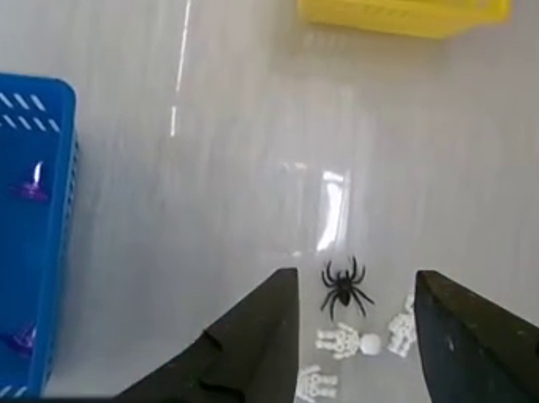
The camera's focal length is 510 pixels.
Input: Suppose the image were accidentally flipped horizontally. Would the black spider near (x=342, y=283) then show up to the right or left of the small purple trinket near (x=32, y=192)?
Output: left
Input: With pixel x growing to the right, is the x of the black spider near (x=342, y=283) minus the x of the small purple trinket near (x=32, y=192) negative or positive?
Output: positive
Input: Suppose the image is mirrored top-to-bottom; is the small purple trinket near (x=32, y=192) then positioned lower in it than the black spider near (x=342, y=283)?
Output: yes
